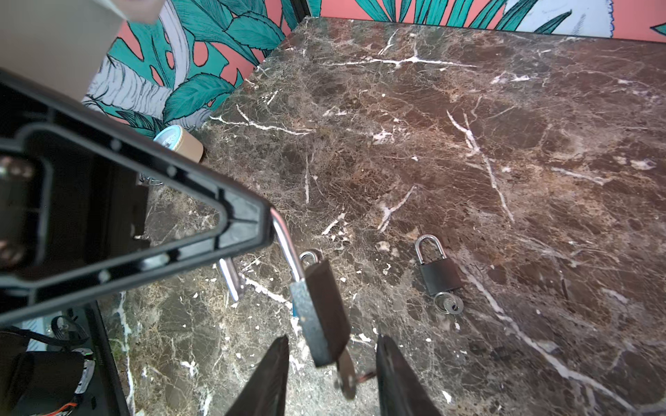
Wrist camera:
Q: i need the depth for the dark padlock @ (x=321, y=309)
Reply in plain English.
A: Approximately 3.0 inches.
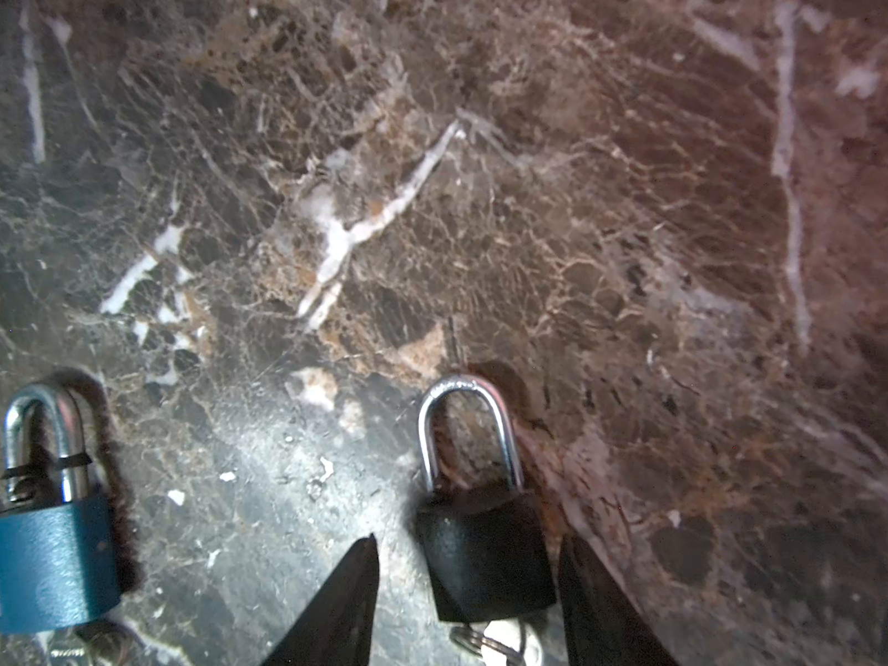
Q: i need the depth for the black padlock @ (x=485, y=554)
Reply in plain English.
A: Approximately 3.7 inches.
